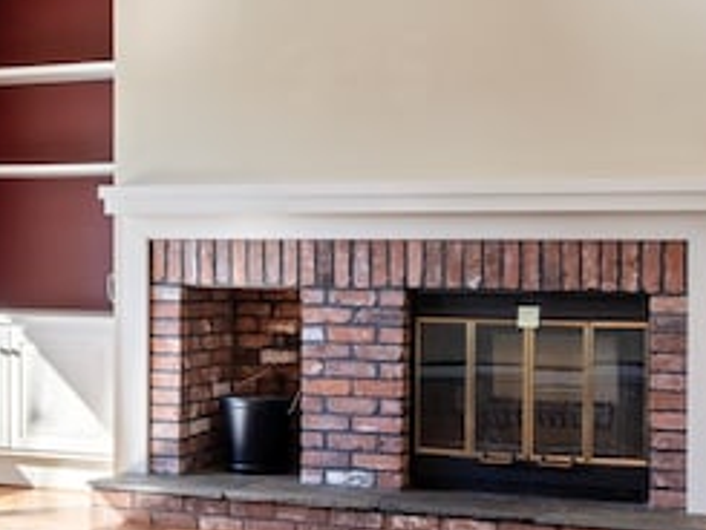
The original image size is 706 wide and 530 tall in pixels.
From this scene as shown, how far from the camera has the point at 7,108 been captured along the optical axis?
24.1 ft

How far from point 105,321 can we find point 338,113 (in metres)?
1.35

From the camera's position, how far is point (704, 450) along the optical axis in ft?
18.4

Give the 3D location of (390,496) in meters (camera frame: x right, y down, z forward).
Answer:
(0.14, 0.85, 5.82)

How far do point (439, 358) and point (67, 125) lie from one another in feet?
7.30

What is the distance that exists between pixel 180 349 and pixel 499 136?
1512 mm

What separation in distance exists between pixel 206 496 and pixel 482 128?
5.61 feet

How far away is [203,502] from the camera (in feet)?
19.5

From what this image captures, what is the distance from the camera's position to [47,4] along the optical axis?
720 cm

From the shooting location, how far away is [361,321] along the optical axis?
6.04m

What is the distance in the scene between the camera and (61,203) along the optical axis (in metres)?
7.22

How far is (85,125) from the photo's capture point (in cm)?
718

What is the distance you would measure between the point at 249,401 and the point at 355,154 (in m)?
1.09

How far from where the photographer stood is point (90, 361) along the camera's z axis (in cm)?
660

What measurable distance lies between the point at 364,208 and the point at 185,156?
0.85m

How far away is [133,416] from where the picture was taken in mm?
6303

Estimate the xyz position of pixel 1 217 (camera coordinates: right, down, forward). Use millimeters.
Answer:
(-1656, -226, 7352)

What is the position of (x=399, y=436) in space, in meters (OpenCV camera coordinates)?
(0.17, 0.65, 5.99)
